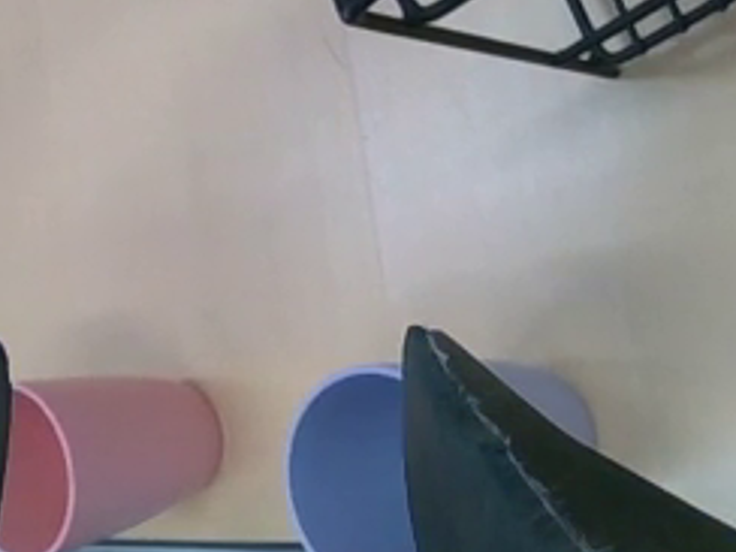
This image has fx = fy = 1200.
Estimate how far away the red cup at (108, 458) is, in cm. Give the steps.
Real size ≈ 6.8 cm
Edge pixels: (108, 378), (108, 538)
Size in pixels = 538 - 378 = 160 px
Distance from the camera = focal length · real size / size in pixels = 1200 · 6.8 / 160 = 51.0 cm
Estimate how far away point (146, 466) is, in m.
0.519
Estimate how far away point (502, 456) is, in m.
0.101
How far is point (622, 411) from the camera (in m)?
0.437
